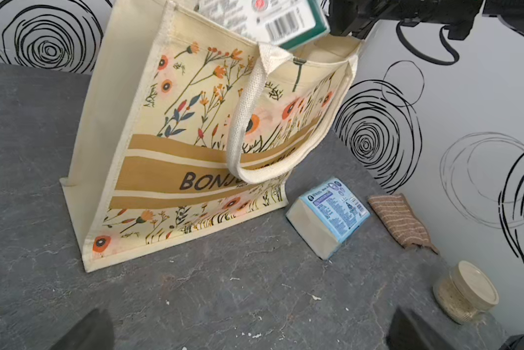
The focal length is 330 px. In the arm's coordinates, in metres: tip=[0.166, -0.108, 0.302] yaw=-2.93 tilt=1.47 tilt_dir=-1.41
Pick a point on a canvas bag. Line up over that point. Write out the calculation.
Canvas bag: pixel (208, 110)
Going straight down, the gripper lands: below the picture
Offset right in the picture ≈ -0.009 m
Offset up in the picture ≈ 0.234 m
Picture right, in the arm's axes = (cos(yaw), sin(yaw)) = (cos(-2.93), sin(-2.93)) = (-0.978, -0.210)
Picture up, in the arm's axes = (-sin(yaw), cos(yaw)) = (0.210, -0.978)
Move = offset right * picture right + offset up * picture up = -0.009 * (-0.978, -0.210) + 0.234 * (0.210, -0.978) = (0.058, -0.227) m
Target = tip + move = (0.166, -0.108) + (0.058, -0.227) = (0.224, -0.335) m
Length of the move = sqrt(0.058^2 + (-0.227)^2) = 0.234 m
Lined up before moving (within 0.02 m)? 0.234 >= 0.02, so no
